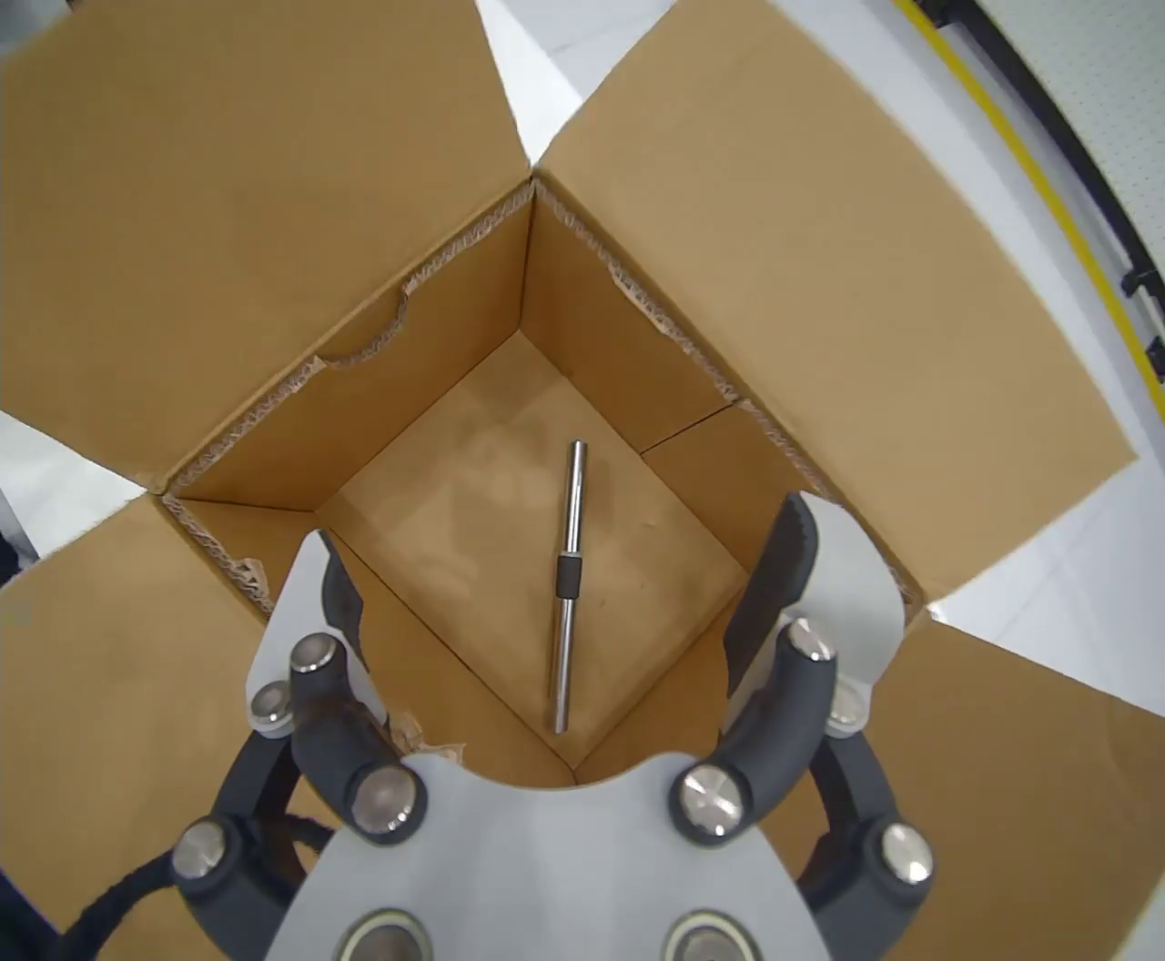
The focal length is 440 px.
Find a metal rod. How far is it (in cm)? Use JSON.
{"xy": [566, 581], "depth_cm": 34.2}
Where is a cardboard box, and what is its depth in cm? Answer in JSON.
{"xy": [636, 273], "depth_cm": 21.7}
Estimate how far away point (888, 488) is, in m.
0.207
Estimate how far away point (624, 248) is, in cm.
21.1
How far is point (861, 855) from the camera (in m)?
0.064
